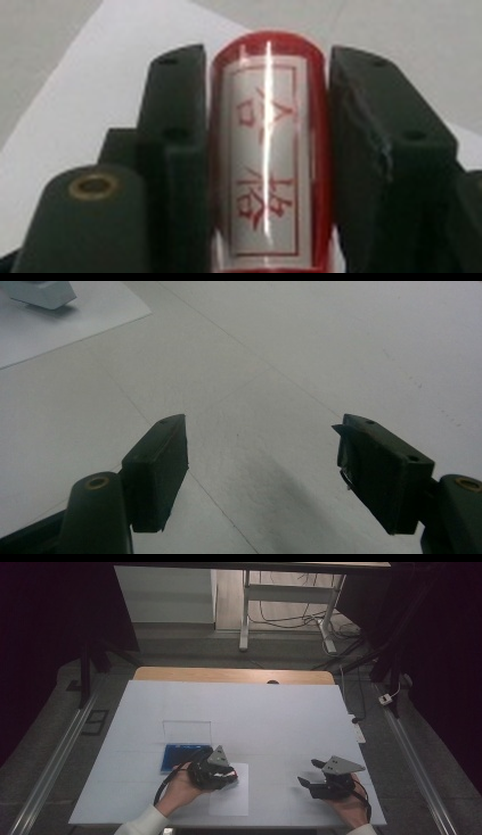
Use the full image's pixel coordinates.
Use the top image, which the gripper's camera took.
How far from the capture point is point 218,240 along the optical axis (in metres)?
0.10

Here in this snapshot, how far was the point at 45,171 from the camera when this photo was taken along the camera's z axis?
15.3 centimetres

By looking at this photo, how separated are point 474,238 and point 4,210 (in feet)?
0.38

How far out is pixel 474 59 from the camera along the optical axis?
0.571 ft

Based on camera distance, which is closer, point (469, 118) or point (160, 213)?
point (160, 213)

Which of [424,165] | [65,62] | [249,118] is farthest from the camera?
[65,62]

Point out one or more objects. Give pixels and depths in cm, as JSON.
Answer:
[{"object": "red stamp", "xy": [271, 163], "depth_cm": 10.3}]

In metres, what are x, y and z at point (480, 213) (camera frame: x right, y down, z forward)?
(0.030, 0.010, 0.075)

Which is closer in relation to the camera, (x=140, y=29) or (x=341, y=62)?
(x=341, y=62)

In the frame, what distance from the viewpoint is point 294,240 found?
10.1cm

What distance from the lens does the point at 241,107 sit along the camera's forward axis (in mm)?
107

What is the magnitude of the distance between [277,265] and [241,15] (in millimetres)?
93

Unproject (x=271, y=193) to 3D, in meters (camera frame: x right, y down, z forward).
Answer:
(0.005, 0.010, 0.102)

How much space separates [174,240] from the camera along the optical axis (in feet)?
0.29

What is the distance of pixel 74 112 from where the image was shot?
0.521 ft

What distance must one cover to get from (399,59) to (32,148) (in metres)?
0.10

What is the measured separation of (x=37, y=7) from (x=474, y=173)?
13.1 centimetres

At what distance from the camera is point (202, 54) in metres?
0.11
